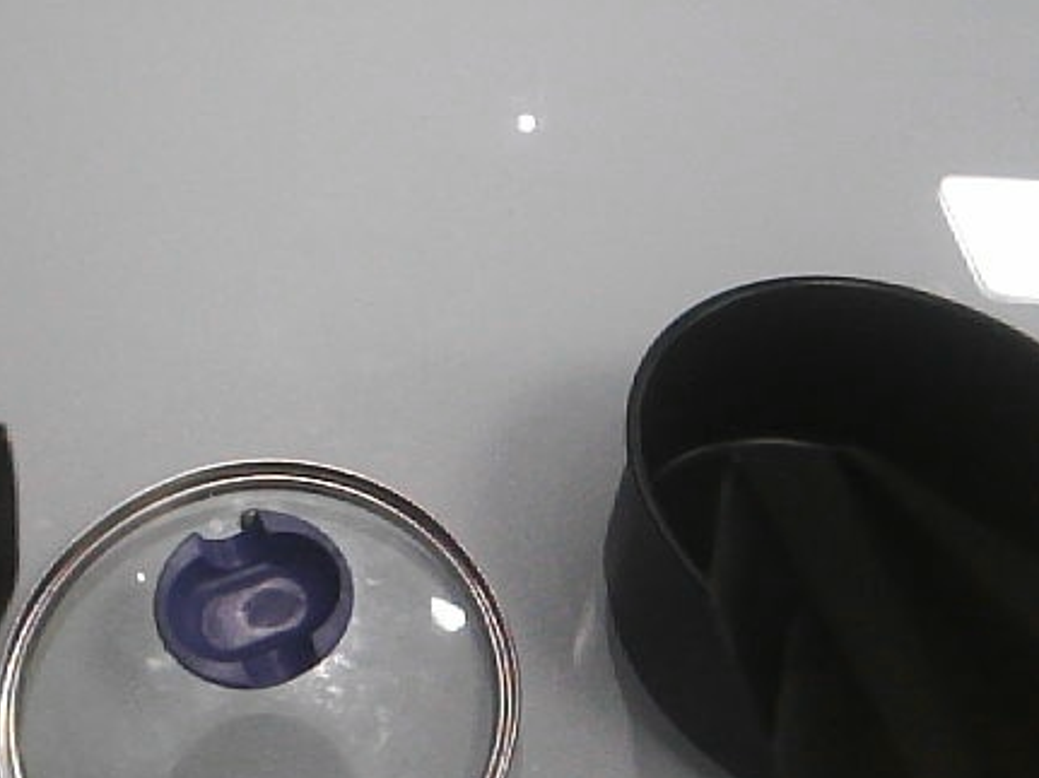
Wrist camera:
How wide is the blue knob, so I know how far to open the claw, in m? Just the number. 0.06
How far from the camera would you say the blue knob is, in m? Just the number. 0.36
